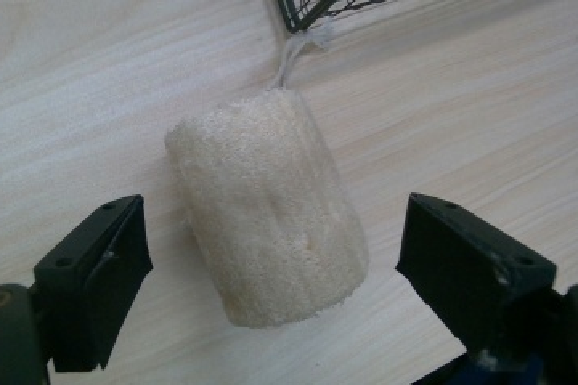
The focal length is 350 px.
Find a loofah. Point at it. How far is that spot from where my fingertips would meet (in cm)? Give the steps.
Where the fingertips would meet: at (270, 215), depth ≈ 11.4 cm
Loofah: at (270, 214), depth ≈ 11.6 cm
Ahead = object depth - fingertip depth = 11.6 - 11.4 = 0.2 cm
Right of the fingertips ≈ 0.0 cm
Down from the fingertips ≈ 0.0 cm
Straight-line distance = sqrt(ahead^2 + right^2 + down^2) = sqrt(0.2^2 + 0.0^2 + 0.0^2) = 0.2 cm
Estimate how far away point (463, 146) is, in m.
0.202
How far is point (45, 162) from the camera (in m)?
0.152
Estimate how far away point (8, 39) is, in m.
0.146
